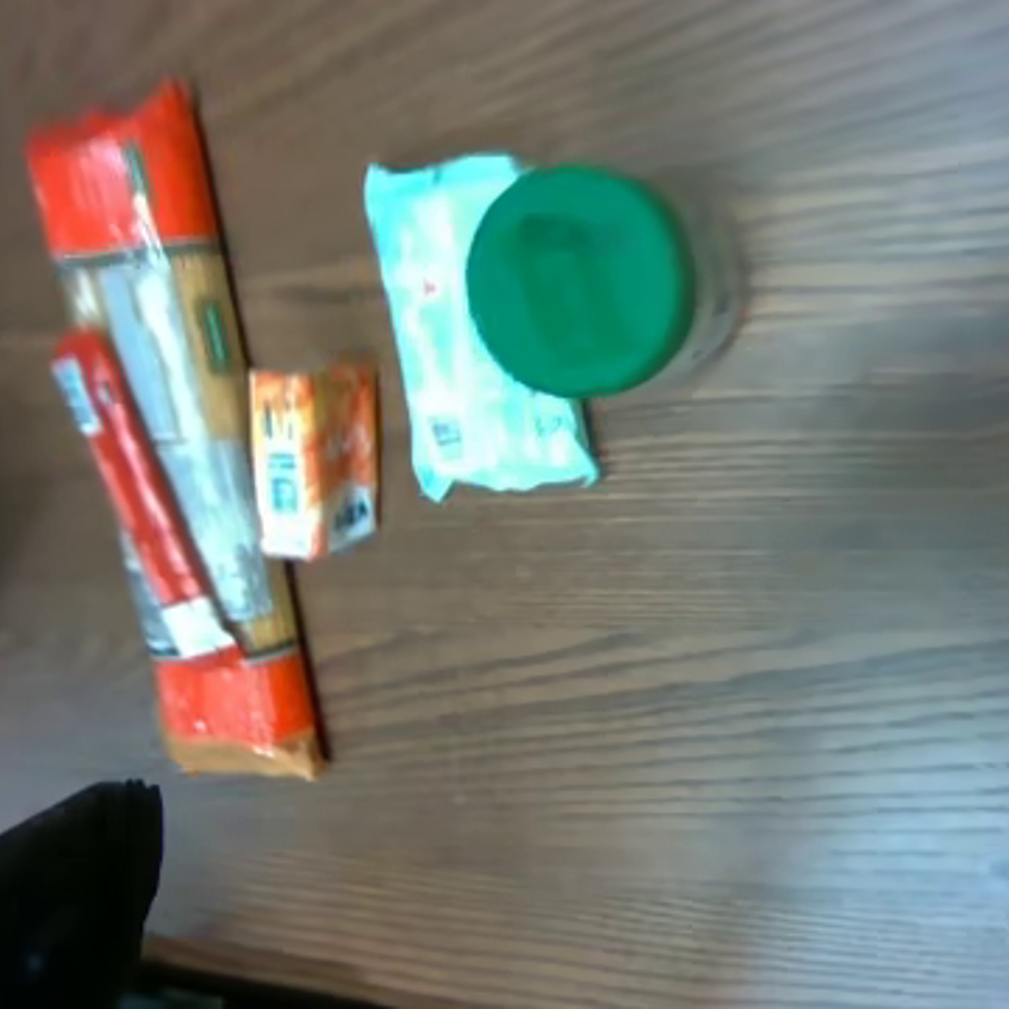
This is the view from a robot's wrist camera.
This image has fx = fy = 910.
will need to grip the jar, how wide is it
61 mm

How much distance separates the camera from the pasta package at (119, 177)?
368 mm

